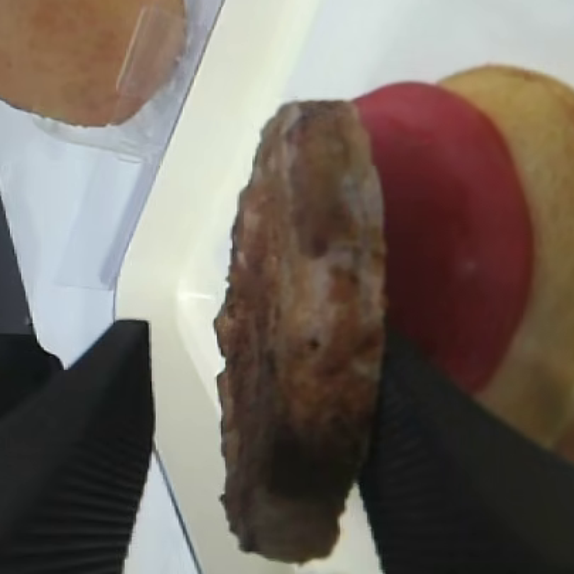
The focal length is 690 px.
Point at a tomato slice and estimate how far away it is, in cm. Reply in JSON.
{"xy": [458, 227], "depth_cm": 14.3}
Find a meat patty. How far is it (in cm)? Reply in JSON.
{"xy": [301, 318], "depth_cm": 9.2}
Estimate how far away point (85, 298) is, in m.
0.394
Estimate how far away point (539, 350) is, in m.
0.131
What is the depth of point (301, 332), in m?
0.092
